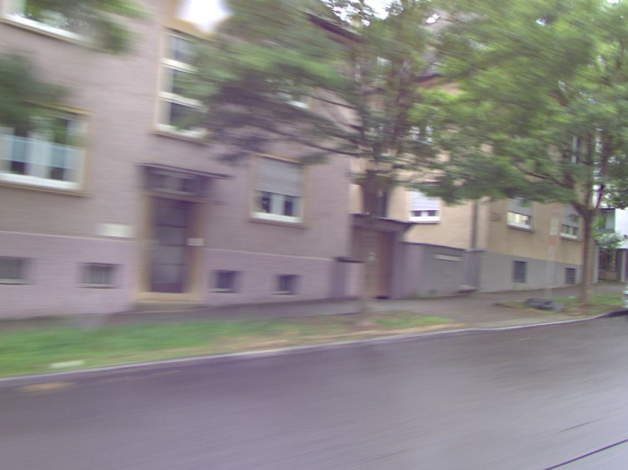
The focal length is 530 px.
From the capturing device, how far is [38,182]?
997 centimetres

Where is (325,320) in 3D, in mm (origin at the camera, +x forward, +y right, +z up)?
(10615, 209, -1640)

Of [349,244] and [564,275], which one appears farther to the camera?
[564,275]

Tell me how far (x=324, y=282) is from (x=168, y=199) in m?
5.19

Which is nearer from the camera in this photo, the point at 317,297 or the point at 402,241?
the point at 317,297

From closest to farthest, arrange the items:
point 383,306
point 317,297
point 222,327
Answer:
point 222,327 → point 383,306 → point 317,297

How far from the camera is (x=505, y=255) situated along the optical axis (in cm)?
2057

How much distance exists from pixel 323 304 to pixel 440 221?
29.5 ft

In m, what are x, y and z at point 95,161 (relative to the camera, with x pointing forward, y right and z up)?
(10.66, -4.62, 1.50)

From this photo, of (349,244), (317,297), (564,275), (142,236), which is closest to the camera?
(142,236)

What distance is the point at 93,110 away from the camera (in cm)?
1062

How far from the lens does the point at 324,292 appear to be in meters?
15.0

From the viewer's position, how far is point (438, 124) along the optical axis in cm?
1408

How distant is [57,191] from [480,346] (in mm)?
8346

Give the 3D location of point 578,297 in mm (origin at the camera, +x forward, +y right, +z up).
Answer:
(16822, 7710, -1796)

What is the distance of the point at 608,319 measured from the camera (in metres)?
13.1

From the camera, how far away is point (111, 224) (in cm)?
1092

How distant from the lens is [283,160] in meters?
14.2

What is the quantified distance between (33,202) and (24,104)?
2753mm

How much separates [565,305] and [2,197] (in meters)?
14.0

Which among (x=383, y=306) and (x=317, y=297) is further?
(x=317, y=297)

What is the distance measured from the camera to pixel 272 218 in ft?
45.3

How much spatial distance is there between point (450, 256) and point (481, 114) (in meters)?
5.96
